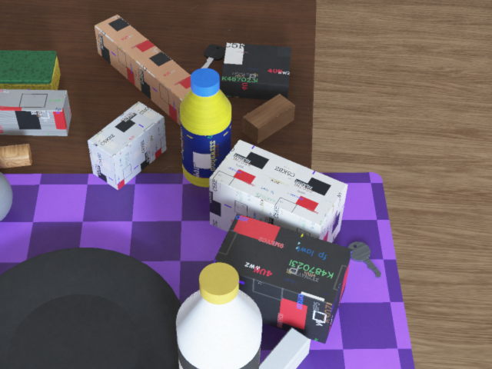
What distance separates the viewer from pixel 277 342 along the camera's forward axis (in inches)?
32.98

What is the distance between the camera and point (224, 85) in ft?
3.451

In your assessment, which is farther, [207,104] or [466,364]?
[466,364]

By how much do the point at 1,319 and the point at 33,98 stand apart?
11.18 inches

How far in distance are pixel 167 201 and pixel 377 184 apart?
240 millimetres

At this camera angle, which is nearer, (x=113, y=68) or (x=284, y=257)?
(x=284, y=257)

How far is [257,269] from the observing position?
808 millimetres

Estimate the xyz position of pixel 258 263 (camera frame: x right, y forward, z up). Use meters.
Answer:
(0.012, 0.812, -0.075)

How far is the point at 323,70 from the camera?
233.3 centimetres

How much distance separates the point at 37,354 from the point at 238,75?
1.394ft

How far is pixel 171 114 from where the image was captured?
3.395 feet

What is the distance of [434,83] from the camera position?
7.573 ft

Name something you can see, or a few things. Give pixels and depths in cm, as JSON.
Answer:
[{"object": "box", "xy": [127, 145], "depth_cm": 93.1}]

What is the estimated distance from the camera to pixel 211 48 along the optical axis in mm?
1124

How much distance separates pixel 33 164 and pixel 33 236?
10.6 cm

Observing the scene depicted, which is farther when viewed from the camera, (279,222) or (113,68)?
(113,68)

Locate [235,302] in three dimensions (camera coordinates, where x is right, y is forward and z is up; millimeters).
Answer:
(-8, 656, -91)

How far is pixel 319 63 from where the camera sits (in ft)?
7.715
